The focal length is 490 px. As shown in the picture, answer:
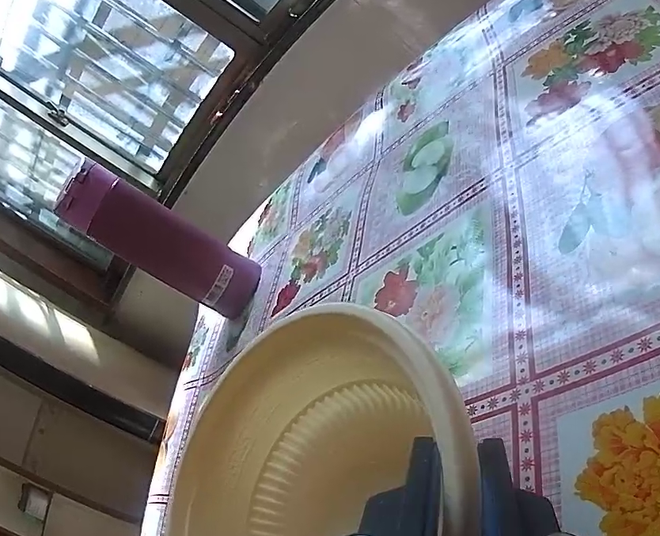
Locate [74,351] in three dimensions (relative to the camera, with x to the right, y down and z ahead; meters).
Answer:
(-1.023, 0.284, 1.714)

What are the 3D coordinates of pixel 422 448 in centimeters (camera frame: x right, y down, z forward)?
(2.0, 4.0, 10.2)

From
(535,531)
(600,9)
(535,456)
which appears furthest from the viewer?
(600,9)

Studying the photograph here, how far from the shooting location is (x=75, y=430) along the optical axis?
74.12 inches

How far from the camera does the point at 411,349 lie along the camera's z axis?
119 mm

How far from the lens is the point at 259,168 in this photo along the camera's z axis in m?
1.370

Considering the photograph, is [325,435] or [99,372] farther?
[99,372]

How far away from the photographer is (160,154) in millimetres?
1556

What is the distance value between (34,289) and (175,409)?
1.740 meters

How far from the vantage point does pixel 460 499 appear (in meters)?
0.088

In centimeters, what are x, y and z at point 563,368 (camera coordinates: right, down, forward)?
(7.2, 3.1, 13.8)

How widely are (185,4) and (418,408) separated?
1345mm

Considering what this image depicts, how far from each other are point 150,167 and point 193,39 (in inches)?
19.87

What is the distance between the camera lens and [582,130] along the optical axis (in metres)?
0.192

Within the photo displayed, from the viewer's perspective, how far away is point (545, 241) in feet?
0.576

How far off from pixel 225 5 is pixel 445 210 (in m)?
1.183

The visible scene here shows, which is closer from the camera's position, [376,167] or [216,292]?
[376,167]

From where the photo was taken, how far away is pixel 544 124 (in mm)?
218

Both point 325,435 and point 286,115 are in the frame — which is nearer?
point 325,435

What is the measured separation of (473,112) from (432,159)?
0.133 feet

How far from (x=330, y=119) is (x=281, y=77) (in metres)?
0.170

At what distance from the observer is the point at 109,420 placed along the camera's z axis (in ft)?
5.813

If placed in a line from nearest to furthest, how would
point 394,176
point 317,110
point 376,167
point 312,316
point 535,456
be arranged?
point 535,456, point 312,316, point 394,176, point 376,167, point 317,110
